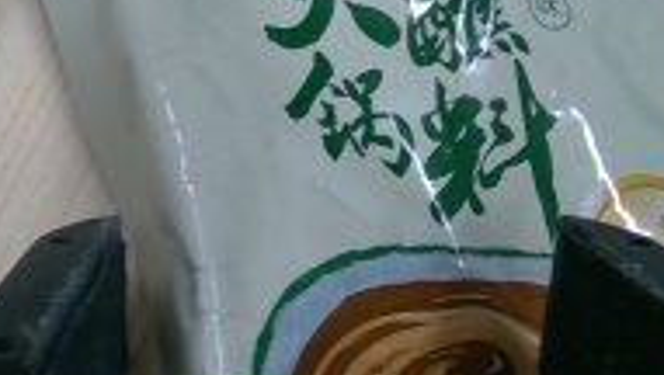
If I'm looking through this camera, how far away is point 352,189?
0.111 m.

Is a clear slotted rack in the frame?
Nope

